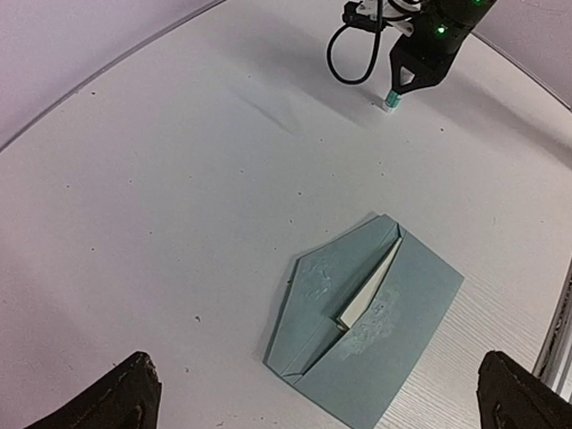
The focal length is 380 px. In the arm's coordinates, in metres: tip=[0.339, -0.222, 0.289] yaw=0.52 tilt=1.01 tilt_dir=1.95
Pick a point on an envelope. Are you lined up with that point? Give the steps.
Envelope: pixel (350, 371)
Going straight down, the gripper lands at: (259, 387)
Error right in the picture ≈ 0.091 m
Error up in the picture ≈ 0.020 m
Picture right, in the arm's axes = (cos(yaw), sin(yaw)) = (cos(0.52), sin(0.52)) = (0.868, 0.497)
Picture up, in the arm's axes = (-sin(yaw), cos(yaw)) = (-0.497, 0.868)
Move = error right · picture right + error up · picture up = 0.091 · (0.868, 0.497) + 0.020 · (-0.497, 0.868) = (0.069, 0.063) m
New position = tip + move = (0.339, -0.222) + (0.069, 0.063) = (0.408, -0.159) m
Length of the move = √(0.069² + 0.063²) = 0.093 m
Lined up (within 0.02 m)? 0.093 ≥ 0.02, so no
